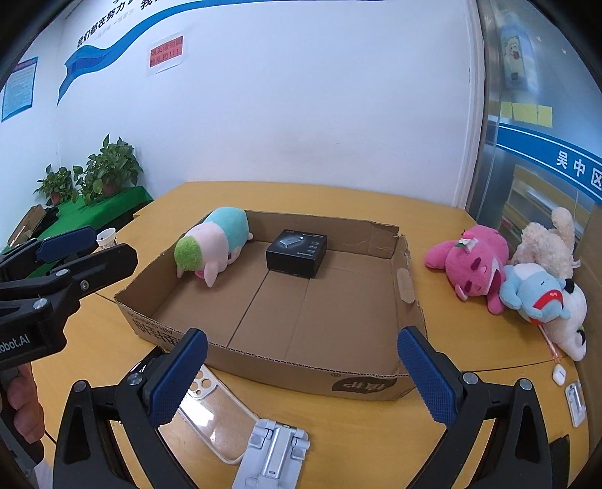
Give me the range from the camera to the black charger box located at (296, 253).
17.3 inches
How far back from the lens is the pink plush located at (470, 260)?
14.6 inches
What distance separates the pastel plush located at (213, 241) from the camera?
15.8 inches
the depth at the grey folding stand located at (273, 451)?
7.2 inches
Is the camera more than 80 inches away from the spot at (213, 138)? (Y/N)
N
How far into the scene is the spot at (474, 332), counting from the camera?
13.2 inches
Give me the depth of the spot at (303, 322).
14.3 inches
